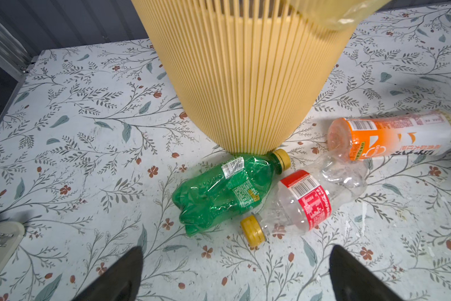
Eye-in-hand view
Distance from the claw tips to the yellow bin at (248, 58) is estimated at 0.119 metres.
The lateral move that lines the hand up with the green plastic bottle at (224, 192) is 0.011 metres left.
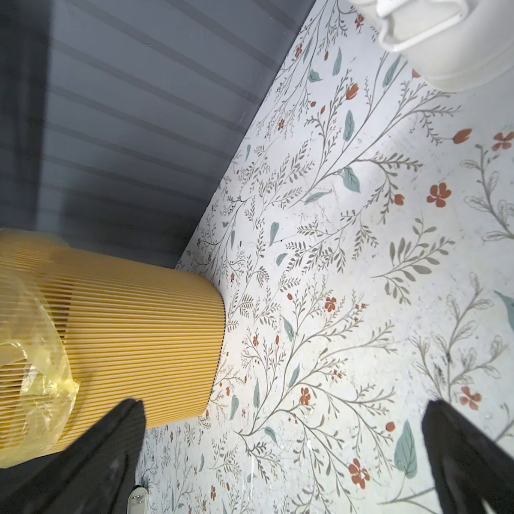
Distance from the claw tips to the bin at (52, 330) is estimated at 0.321 metres.
